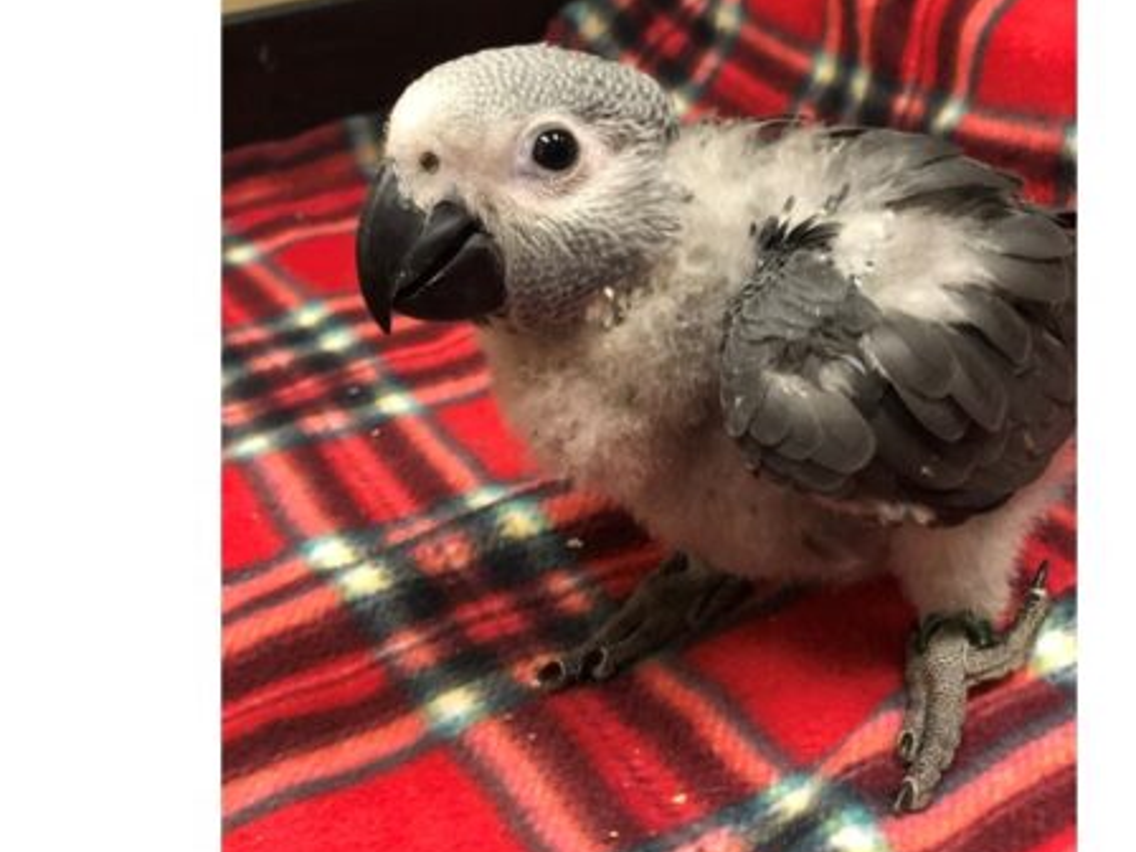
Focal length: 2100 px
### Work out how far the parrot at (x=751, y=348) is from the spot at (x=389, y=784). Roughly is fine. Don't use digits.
five inches

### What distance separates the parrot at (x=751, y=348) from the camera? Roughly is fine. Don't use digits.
sixteen inches

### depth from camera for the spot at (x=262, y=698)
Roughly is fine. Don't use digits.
eighteen inches

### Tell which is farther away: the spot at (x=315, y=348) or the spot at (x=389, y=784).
the spot at (x=315, y=348)

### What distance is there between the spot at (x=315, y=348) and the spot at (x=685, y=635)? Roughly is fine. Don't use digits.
six inches

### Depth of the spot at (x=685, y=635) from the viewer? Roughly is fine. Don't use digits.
nineteen inches

